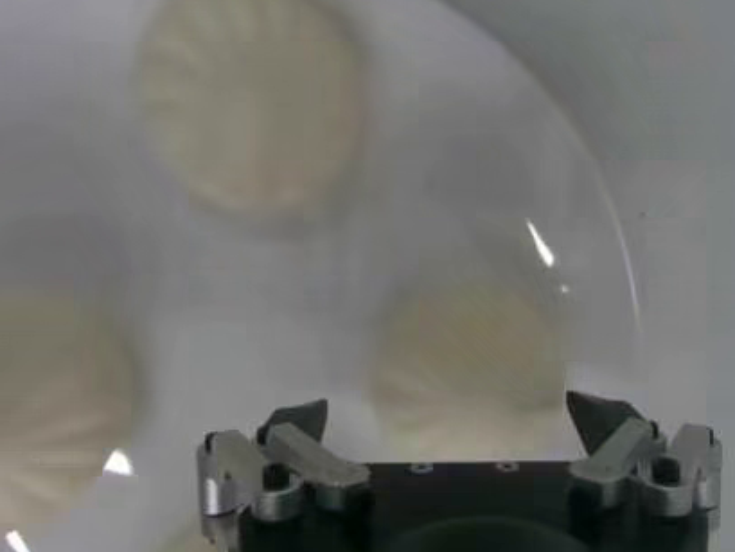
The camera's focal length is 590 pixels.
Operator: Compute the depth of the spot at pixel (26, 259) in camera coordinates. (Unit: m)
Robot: 0.217 m
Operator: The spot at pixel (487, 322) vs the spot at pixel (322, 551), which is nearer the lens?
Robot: the spot at pixel (322, 551)
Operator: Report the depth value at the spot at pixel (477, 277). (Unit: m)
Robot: 0.247 m
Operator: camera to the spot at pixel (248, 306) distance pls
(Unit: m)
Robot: 0.234 m
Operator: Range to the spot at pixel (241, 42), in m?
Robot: 0.216 m
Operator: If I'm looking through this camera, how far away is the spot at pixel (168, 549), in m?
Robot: 0.232 m
